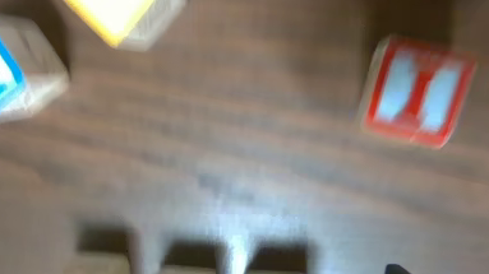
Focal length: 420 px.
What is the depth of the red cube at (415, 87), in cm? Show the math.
Physical span ≈ 3.3 cm
Edges: (400, 140), (429, 44)
Span in the image = sqrt((429 - 400)^2 + (140 - 44)^2) = 100 px
Depth = focal length * physical span / span in the image = 420 * 3.3 / 100 = 13.9 cm
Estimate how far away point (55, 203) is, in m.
0.205
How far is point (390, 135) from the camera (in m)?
0.174
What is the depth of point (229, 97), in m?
0.181
